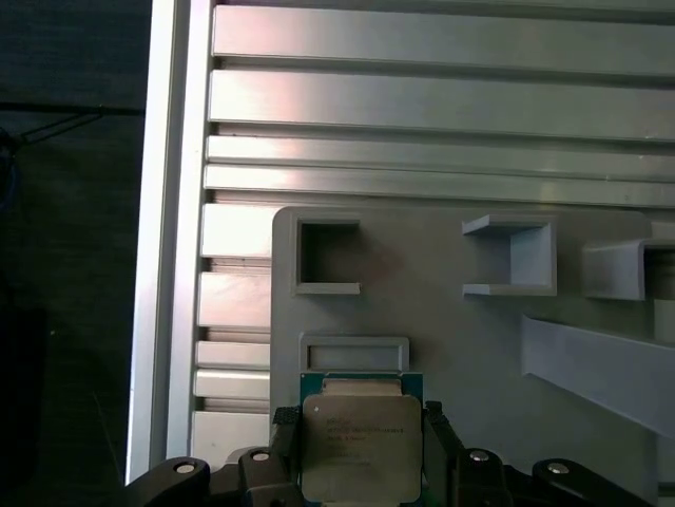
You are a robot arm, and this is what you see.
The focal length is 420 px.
Which is nearer to the camera, would you say: the grey tray at pixel x=452, y=348 or the cpu at pixel x=362, y=444? Reply in plain English.
Answer:
Between the grey tray at pixel x=452, y=348 and the cpu at pixel x=362, y=444, the one that comes first in depth is the cpu.
How far does the grey tray at pixel x=452, y=348 sit from the cpu at pixel x=362, y=444? Reply in plain English.
Answer:
Between the cpu at pixel x=362, y=444 and the grey tray at pixel x=452, y=348, the distance is 105 millimeters.
What depth does the camera see the point at x=78, y=358 at? Reply in plain English.
Answer:
The estimated depth of the point at x=78, y=358 from the camera is 1078 millimeters.
From where the camera stands, is the point at x=313, y=251 or the point at x=278, y=435 closer? Reply in plain English.
Answer:
In the depth comparison of the point at x=313, y=251 and the point at x=278, y=435, the closer one is the point at x=278, y=435.
How far into the scene is the point at x=112, y=100, counting from the camera? Reply in plain English.
Answer:
The estimated depth of the point at x=112, y=100 from the camera is 1123 millimeters.
Along the optical axis, what's the offset from the point at x=168, y=358 to the point at x=122, y=283? Reply in plain English.
Answer:
The additional distance from the camera to the point at x=122, y=283, beyond the point at x=168, y=358, is 848 millimeters.
